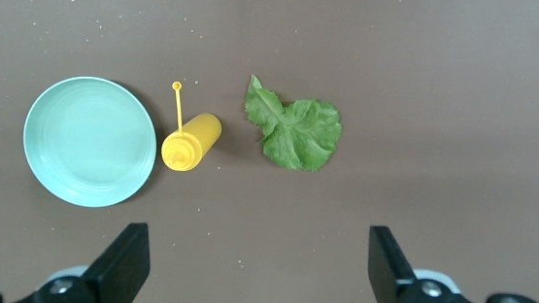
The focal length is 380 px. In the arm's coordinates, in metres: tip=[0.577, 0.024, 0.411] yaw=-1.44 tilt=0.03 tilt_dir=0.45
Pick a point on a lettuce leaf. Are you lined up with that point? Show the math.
Lettuce leaf: at (302, 130)
Where the gripper would land: (280, 115)
Offset right in the image ≈ 0.033 m
Offset up in the image ≈ -0.025 m
Image right, in the arm's axes = (cos(yaw), sin(yaw)) = (cos(-1.44), sin(-1.44)) = (0.130, -0.991)
Image up, in the arm's axes = (-sin(yaw), cos(yaw)) = (0.991, 0.130)
Move = offset right × image right + offset up × image up = 0.033 × (0.130, -0.991) + (-0.025) × (0.991, 0.130) = (-0.020, -0.036) m
Goal = tip + move = (0.577, 0.024) + (-0.020, -0.036) = (0.557, -0.012) m
Distance to move = √((-0.020)² + (-0.036)²) = 0.041 m
Lined up (within 0.02 m)? 0.041 ≥ 0.02, so no
